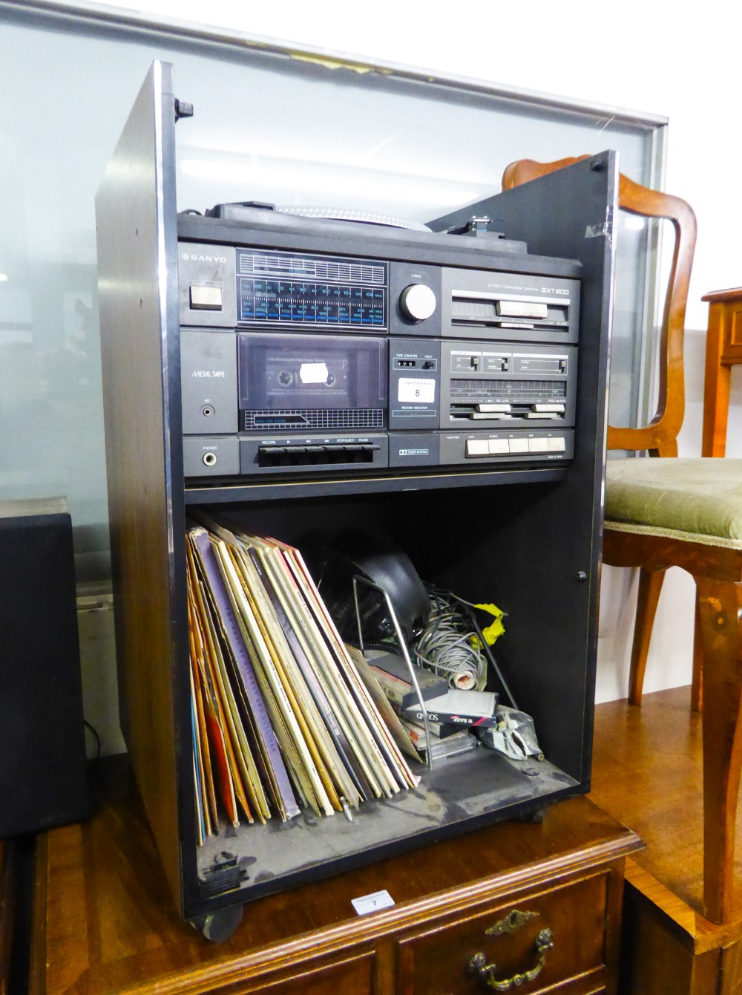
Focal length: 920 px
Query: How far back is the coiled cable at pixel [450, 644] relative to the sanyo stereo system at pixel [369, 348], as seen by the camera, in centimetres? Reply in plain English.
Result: The depth gap between the sanyo stereo system at pixel [369, 348] and the farther coiled cable at pixel [450, 644] is 26.4 centimetres.
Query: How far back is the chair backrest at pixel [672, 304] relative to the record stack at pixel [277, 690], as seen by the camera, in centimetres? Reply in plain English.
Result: The depth gap between the record stack at pixel [277, 690] and the farther chair backrest at pixel [672, 304] is 53.0 centimetres.
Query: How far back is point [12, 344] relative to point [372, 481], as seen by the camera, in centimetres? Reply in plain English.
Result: The depth gap between point [372, 481] and the farther point [12, 344] is 25.8 centimetres.
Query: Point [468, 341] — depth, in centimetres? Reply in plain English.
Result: Measured from the camera, point [468, 341] is 91.0 centimetres away.
